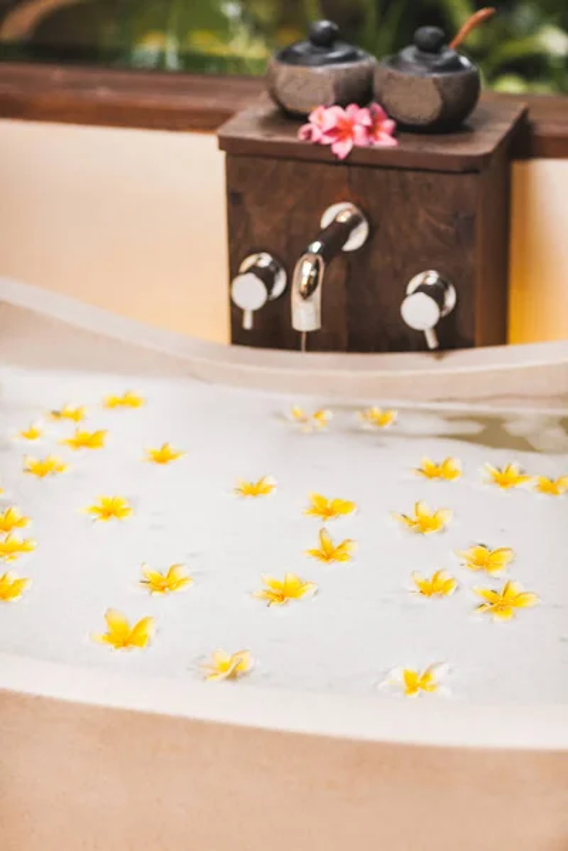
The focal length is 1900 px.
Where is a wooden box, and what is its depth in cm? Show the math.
Position in the image: (403, 223)
Opposite edges: (227, 214), (506, 240)
Apparent span = √((506 − 227)² + (240 − 214)²) = 280 px
Actual span ≈ 34.8 cm
Depth = focal length × actual span / apparent span = 1900 × 34.8 / 280 = 236.1 cm
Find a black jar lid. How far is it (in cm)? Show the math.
Position in the image: (321, 48)
Opposite edges: (276, 54), (364, 51)
Apparent span = √((364 − 276)² + (54 − 51)²) = 88 px
Actual span ≈ 10.9 cm
Depth = focal length × actual span / apparent span = 1900 × 10.9 / 88 = 235.3 cm
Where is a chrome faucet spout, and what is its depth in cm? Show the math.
Position in the image: (317, 260)
Opposite edges: (293, 326), (352, 204)
Apparent span = √((352 − 293)² + (326 − 204)²) = 136 px
Actual span ≈ 15.8 cm
Depth = focal length × actual span / apparent span = 1900 × 15.8 / 136 = 220.7 cm
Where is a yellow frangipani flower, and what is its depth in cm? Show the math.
Position in the image: (506, 600)
Opposite edges: (477, 606), (537, 597)
Apparent span = √((537 − 477)² + (606 − 597)²) = 61 px
Actual span ≈ 6.4 cm
Depth = focal length × actual span / apparent span = 1900 × 6.4 / 61 = 199.3 cm
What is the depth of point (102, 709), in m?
1.751
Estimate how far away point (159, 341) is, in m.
2.431
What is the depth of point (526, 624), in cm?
198.9
